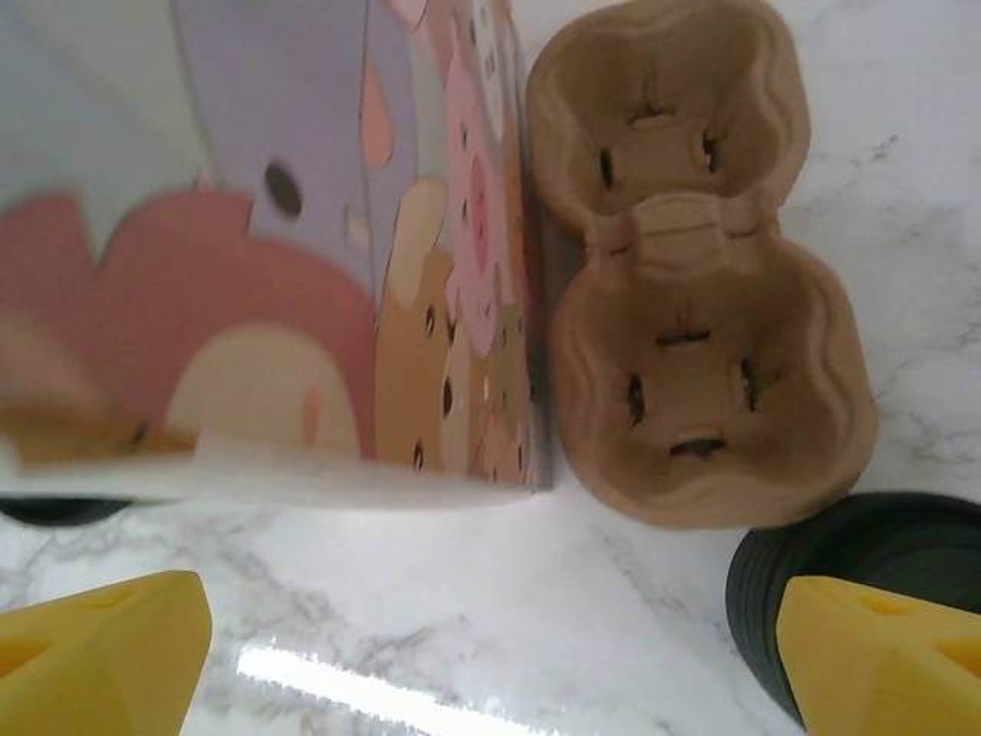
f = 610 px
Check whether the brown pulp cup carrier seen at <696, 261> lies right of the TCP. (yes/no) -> Yes.
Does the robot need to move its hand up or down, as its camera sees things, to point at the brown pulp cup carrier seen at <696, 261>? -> Up.
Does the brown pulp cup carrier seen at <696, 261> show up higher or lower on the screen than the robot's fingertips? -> Higher.
